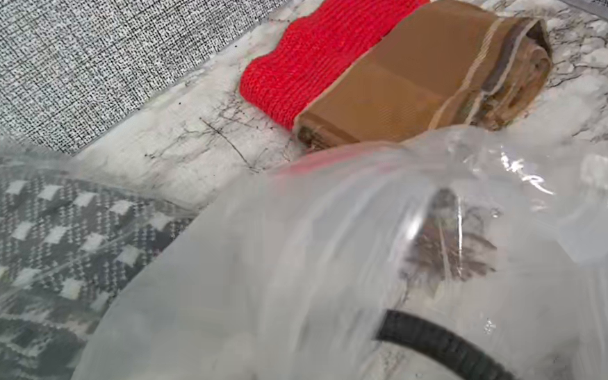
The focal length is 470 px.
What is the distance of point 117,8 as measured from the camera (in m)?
0.510

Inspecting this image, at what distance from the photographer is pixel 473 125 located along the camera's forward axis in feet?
1.398

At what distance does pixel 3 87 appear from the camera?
484mm

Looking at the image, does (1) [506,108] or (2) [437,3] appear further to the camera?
(2) [437,3]

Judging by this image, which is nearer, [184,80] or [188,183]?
[188,183]

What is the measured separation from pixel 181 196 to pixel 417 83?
0.254 metres

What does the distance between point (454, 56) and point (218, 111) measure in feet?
0.849

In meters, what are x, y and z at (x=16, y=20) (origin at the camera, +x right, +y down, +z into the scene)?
(-0.290, -0.161, 0.457)

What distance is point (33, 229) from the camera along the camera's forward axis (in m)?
0.424

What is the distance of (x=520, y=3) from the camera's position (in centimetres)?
52.2

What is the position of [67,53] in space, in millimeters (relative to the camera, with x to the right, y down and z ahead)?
(-261, -143, 504)

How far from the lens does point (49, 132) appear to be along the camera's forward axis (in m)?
0.538

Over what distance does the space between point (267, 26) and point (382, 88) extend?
0.730ft

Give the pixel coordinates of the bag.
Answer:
(273, 269)

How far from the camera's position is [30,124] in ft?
1.713

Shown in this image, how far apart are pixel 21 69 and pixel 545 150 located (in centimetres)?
52.8

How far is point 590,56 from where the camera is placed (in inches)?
18.30

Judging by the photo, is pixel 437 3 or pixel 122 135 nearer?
pixel 437 3
